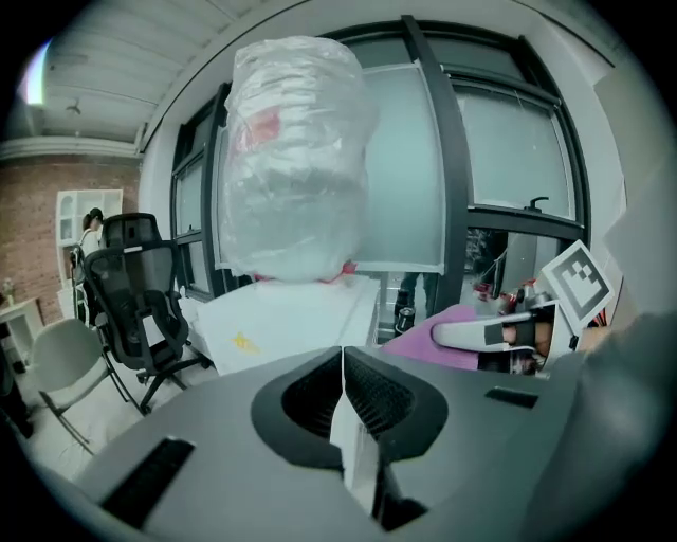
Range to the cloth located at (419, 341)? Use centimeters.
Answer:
16.3 centimeters.
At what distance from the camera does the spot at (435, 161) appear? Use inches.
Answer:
23.8 inches.
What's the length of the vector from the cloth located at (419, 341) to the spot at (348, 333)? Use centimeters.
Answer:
8.2 centimeters.
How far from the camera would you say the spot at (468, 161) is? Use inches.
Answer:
19.7 inches.
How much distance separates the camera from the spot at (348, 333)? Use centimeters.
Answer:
17.0 centimeters.
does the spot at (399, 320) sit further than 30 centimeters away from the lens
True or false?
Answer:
True.
